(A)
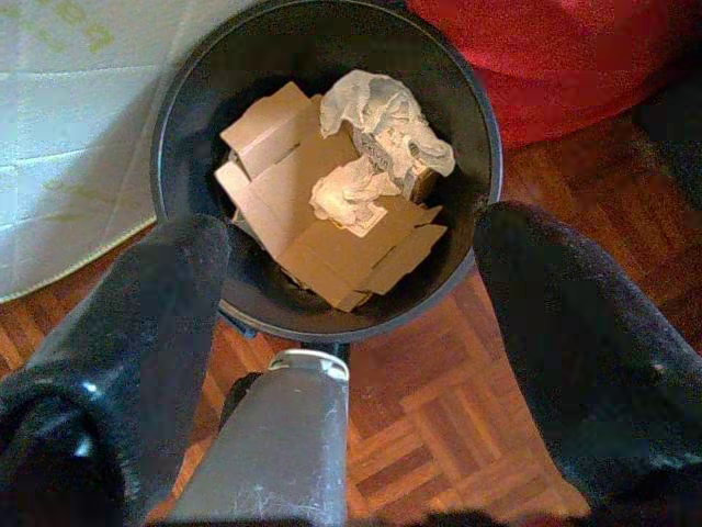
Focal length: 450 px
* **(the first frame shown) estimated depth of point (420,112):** 42 centimetres
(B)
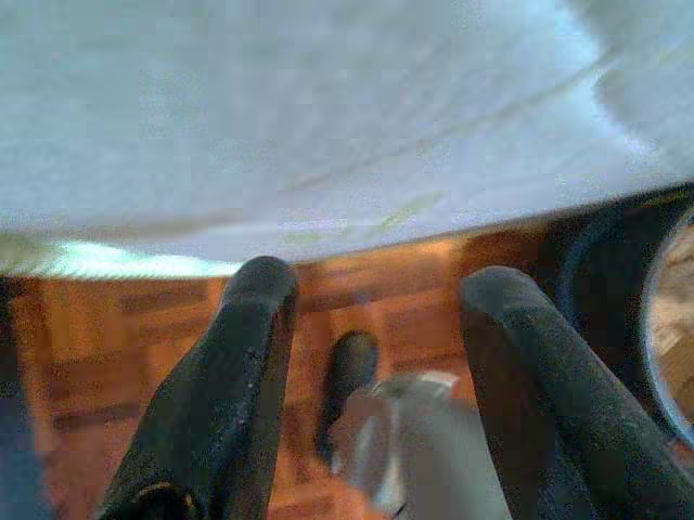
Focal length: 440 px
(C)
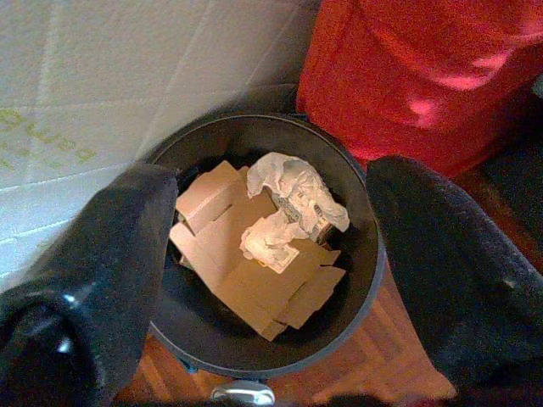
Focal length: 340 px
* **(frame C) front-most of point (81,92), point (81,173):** Point (81,92)
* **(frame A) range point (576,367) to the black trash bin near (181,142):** 39 centimetres
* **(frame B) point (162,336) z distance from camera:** 62 centimetres
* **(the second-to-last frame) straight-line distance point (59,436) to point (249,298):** 69 centimetres
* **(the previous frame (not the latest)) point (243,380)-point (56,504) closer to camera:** Point (243,380)
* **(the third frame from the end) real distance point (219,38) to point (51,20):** 12 centimetres
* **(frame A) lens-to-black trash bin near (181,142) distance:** 39 centimetres
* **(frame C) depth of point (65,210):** 38 centimetres
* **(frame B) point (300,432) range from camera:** 63 centimetres
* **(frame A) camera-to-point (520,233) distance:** 8 centimetres
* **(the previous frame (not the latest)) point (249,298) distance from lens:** 8 centimetres
